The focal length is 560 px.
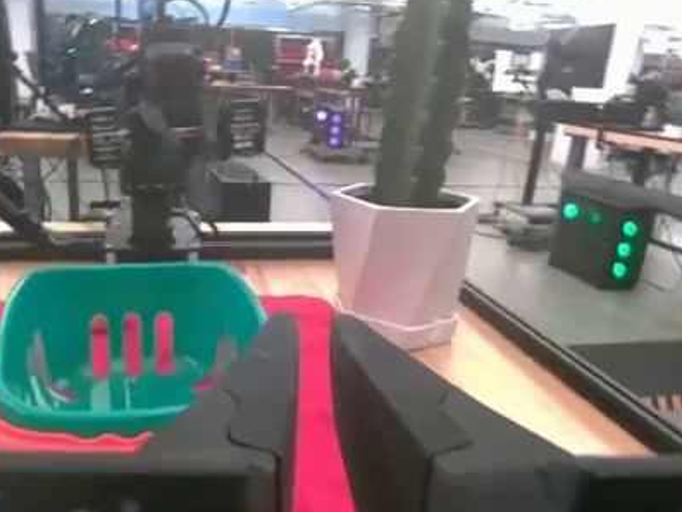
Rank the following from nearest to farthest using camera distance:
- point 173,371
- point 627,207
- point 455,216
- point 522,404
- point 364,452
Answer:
point 364,452, point 173,371, point 522,404, point 455,216, point 627,207

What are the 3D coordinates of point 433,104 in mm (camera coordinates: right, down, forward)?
(82, -139, 530)

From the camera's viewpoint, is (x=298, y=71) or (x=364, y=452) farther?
(x=298, y=71)

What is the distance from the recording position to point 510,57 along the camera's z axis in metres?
4.465

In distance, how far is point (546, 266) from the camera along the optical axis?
13.062ft

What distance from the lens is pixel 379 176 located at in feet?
1.855

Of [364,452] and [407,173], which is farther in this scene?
[407,173]

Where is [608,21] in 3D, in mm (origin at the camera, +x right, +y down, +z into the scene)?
(1871, -1662, 4272)

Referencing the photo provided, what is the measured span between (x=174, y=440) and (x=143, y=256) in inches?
26.86

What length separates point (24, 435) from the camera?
23.9 cm

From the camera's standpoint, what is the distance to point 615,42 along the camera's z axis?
13.566 feet

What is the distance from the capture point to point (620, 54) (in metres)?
4.155

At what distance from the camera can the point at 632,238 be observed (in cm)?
365.1

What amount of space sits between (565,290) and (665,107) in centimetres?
136.0

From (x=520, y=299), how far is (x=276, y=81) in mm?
2486

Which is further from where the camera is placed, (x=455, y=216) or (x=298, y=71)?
(x=298, y=71)

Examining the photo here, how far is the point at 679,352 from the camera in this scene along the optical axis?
9.349 ft

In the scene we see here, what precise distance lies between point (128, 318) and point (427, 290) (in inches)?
10.97

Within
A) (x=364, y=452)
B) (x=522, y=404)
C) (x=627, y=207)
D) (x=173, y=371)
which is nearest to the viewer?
(x=364, y=452)

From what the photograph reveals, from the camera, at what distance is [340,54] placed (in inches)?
174.95

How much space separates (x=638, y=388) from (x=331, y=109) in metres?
2.998

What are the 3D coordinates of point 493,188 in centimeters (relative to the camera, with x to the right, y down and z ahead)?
(119.9, -54.1, 473.1)

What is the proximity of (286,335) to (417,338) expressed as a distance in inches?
18.65
